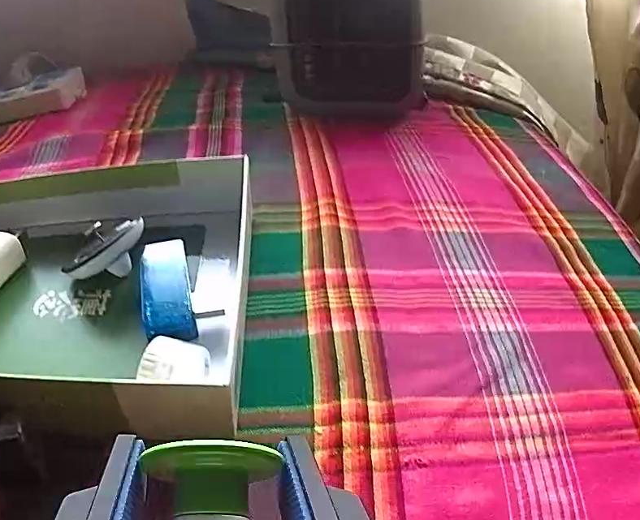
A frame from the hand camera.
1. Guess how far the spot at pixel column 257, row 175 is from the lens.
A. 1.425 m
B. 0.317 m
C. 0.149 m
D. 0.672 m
B
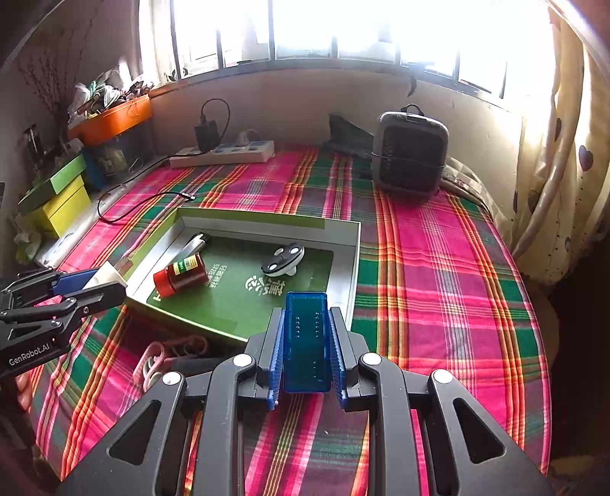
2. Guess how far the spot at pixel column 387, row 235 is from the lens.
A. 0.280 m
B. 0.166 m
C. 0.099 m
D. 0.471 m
A
